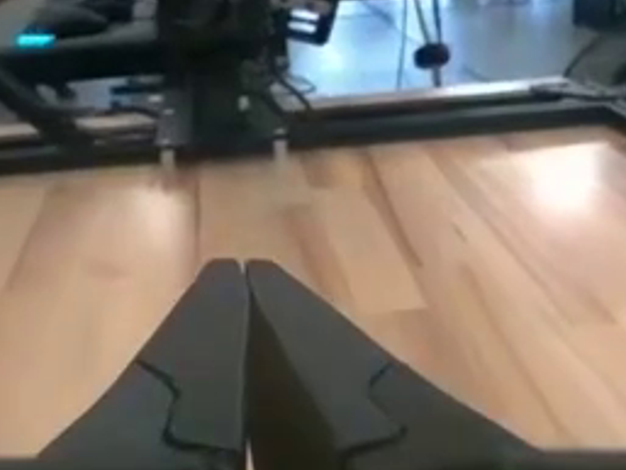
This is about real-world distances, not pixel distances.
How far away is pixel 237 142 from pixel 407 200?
18.5 cm

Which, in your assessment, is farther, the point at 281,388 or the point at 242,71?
the point at 242,71

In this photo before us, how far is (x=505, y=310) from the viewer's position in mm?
490

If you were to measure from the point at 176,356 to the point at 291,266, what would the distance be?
468 millimetres

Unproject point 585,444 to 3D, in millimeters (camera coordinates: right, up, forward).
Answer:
(118, -91, 387)

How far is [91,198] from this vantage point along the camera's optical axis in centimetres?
66.1

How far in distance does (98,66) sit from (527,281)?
0.674 meters

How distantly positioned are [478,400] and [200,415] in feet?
1.202

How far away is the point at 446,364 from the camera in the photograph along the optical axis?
442mm

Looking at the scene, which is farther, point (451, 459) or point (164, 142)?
point (164, 142)

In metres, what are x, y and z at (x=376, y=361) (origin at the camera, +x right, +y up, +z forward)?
(0.006, -0.012, 0.079)

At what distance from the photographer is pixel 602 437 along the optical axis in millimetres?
391

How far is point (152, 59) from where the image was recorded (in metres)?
1.006

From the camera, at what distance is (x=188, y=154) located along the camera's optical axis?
0.733 meters

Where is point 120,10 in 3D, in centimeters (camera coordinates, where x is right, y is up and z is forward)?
(-26.7, 31.2, 105.3)

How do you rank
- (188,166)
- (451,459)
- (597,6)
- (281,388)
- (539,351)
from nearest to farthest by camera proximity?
(451,459) < (281,388) < (539,351) < (188,166) < (597,6)

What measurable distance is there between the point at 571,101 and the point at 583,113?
2.2 cm

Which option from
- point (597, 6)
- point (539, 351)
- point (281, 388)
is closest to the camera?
point (281, 388)

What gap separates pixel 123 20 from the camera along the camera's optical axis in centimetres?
105.5

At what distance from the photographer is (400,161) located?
71.7 centimetres

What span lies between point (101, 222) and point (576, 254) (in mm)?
340

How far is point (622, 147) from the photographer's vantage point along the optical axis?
28.68 inches

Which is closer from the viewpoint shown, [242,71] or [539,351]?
[539,351]
